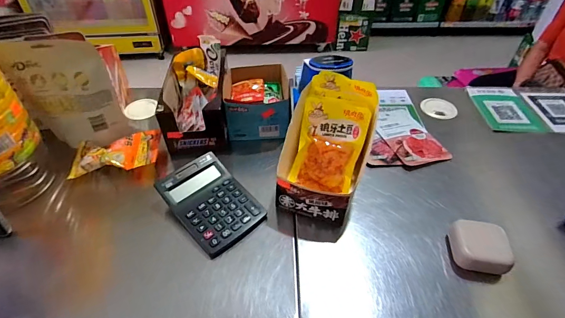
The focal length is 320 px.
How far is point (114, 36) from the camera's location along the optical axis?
217.0 centimetres

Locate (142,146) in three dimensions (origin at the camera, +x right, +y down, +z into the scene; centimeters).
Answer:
(-23.5, -2.0, 53.0)

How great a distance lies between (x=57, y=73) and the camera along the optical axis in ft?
1.551

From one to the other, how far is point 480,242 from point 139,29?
7.895ft

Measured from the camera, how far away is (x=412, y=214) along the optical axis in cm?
46.7

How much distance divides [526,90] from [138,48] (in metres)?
2.324

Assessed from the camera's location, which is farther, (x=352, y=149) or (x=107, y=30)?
(x=107, y=30)

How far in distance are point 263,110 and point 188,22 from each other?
209.1 centimetres

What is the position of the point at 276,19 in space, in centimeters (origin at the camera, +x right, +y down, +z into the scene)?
(-4.6, -101.9, 238.1)

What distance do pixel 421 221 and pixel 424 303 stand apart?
119 mm

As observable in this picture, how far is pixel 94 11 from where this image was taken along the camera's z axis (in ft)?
7.294

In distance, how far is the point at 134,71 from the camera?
7.892 ft

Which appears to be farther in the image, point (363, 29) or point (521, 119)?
point (363, 29)

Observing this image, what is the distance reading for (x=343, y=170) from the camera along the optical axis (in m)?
0.464

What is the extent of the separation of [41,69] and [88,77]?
6.7 centimetres

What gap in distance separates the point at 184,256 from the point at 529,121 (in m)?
0.686

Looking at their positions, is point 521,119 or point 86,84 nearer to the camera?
point 86,84

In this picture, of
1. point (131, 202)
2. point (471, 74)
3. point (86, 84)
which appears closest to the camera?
point (86, 84)

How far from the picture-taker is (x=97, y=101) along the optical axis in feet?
1.678

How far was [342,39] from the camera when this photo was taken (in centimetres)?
268.6

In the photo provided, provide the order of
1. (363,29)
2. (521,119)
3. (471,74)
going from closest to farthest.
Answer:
1. (521,119)
2. (471,74)
3. (363,29)

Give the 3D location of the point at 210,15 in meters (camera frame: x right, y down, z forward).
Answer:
(-0.512, -1.009, 2.276)

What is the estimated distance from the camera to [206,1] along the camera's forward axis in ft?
7.287
